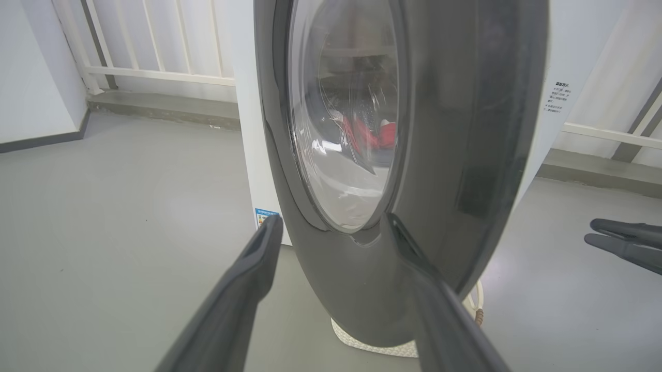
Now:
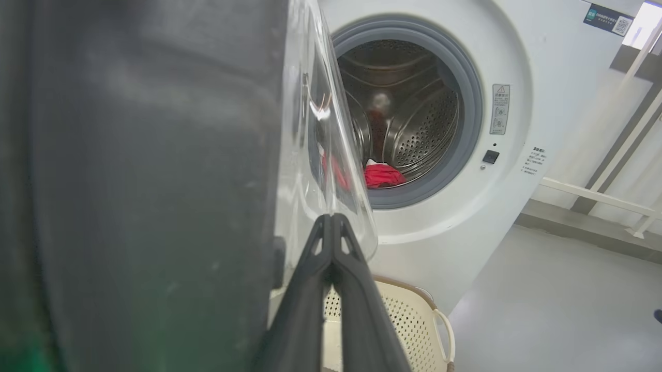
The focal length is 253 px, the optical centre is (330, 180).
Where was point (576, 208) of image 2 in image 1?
[617, 157]
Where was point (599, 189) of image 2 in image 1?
[642, 133]
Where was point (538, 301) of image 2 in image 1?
[576, 253]
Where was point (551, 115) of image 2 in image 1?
[573, 44]
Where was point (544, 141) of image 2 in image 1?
[567, 74]
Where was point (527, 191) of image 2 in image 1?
[553, 132]
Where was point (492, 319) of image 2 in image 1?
[526, 272]
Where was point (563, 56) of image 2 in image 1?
out of view
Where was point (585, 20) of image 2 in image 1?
out of view
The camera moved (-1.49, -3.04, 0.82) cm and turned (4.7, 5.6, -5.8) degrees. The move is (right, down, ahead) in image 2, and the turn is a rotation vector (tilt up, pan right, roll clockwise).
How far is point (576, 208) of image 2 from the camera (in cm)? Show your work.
In image 1: (617, 157)
Lens distortion: too large to triangulate
Depth by eye ≈ 135.7 cm
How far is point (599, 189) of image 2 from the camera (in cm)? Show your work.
In image 1: (642, 133)
Lens distortion: too large to triangulate
Depth by eye ≈ 120.6 cm
